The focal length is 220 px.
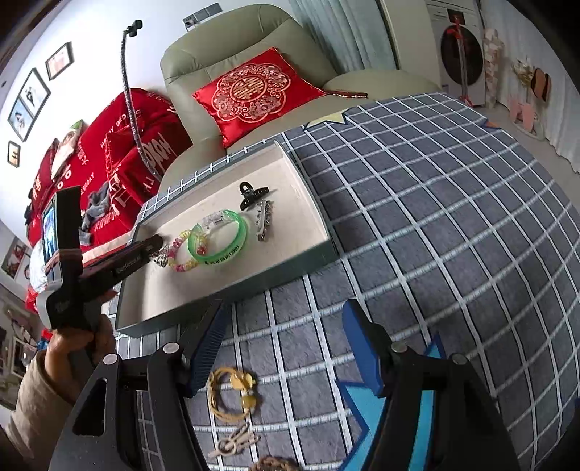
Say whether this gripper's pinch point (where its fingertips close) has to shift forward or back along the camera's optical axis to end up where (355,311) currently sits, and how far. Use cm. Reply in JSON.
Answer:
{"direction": "back", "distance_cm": 2.8}

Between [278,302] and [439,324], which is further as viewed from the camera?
[278,302]

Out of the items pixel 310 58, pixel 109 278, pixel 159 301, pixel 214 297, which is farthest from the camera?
pixel 310 58

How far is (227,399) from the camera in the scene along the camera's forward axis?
0.16m

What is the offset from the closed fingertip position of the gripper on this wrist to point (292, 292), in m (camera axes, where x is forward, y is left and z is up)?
(0.072, -0.007, -0.005)

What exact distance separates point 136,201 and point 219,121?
0.46 metres

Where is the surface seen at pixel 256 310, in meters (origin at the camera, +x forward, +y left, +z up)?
(0.205, 0.026, -0.060)

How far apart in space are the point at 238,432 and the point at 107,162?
119.2 cm

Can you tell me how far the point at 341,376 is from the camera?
0.14 metres

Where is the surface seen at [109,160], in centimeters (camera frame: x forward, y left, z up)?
(76.2, 83.1, 41.4)

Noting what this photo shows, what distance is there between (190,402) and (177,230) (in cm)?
25.4

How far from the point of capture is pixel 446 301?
0.460 feet

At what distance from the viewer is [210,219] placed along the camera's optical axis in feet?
0.90

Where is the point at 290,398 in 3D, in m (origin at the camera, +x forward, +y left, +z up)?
(0.147, -0.006, -0.119)

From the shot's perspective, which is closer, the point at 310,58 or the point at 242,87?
the point at 242,87

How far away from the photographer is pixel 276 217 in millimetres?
259

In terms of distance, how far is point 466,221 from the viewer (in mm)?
165

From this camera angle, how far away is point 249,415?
0.487ft

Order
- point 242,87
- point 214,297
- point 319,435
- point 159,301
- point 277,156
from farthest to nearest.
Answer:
point 242,87
point 277,156
point 159,301
point 214,297
point 319,435

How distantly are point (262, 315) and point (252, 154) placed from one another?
23.5 cm

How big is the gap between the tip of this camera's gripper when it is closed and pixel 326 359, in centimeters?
6.6

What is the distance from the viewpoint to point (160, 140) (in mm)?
950

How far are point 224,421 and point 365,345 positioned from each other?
0.16 m

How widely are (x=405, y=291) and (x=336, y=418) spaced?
0.11 meters

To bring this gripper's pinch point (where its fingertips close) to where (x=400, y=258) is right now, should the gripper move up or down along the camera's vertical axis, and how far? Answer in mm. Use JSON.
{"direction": "up", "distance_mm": 27}

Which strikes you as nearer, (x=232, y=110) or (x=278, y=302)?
(x=278, y=302)

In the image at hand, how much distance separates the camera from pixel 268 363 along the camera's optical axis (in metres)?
0.17
